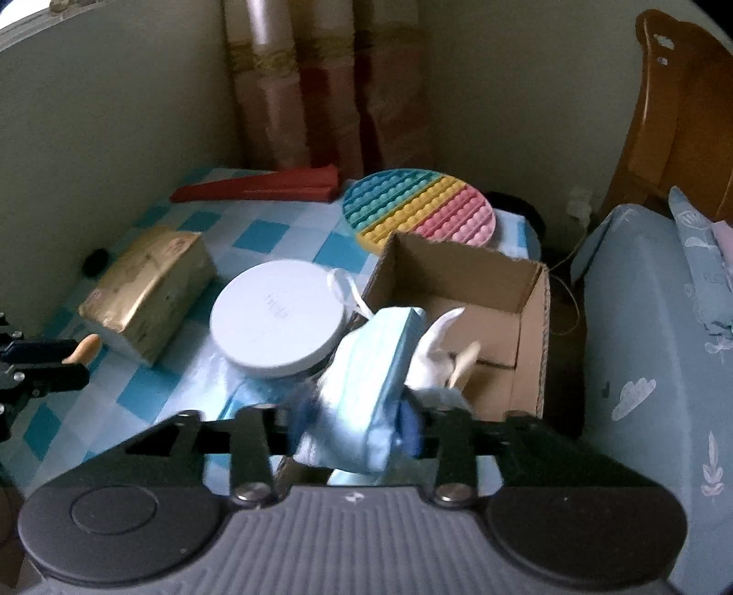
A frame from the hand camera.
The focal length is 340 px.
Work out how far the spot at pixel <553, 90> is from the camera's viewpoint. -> 694 mm
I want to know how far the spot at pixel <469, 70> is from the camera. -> 759 mm
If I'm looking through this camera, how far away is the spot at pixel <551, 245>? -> 1068 mm
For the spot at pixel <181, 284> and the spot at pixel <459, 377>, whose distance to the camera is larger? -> the spot at pixel <181, 284>
